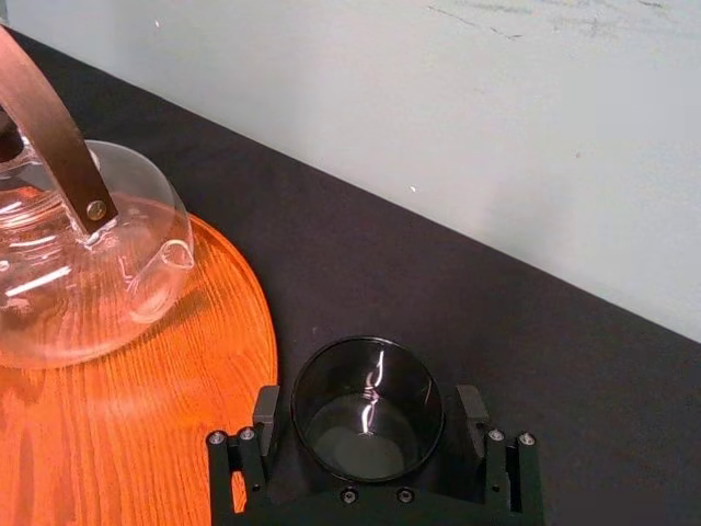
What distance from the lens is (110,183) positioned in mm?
232

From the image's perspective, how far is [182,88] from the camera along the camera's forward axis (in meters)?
0.455

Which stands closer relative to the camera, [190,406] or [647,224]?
[190,406]

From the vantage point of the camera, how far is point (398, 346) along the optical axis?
20.4cm

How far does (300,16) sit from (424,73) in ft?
0.353

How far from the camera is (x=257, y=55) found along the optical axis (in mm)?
364

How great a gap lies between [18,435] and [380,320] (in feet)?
0.687

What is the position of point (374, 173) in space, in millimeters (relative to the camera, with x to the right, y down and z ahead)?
(18, -82, 367)

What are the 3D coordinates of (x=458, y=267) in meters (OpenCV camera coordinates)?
(0.077, -0.001, 0.317)

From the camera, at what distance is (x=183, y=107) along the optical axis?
0.472m

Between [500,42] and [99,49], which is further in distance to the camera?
[99,49]

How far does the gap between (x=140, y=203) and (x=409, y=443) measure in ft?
0.642

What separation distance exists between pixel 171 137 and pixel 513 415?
39.4 cm

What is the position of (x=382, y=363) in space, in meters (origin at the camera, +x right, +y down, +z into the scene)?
(0.015, 0.047, 0.217)

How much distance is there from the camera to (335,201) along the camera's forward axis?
0.366 m

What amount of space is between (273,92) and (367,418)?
0.289 metres

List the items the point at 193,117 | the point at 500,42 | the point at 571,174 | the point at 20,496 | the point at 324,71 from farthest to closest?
the point at 193,117 > the point at 324,71 > the point at 571,174 > the point at 500,42 > the point at 20,496

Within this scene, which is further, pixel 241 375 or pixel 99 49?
pixel 99 49

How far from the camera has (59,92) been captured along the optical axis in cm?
48.7

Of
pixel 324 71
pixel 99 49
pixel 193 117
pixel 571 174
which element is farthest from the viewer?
pixel 99 49

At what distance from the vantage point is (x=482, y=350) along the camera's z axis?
270 millimetres

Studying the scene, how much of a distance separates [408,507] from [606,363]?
199mm

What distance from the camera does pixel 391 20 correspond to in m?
0.276
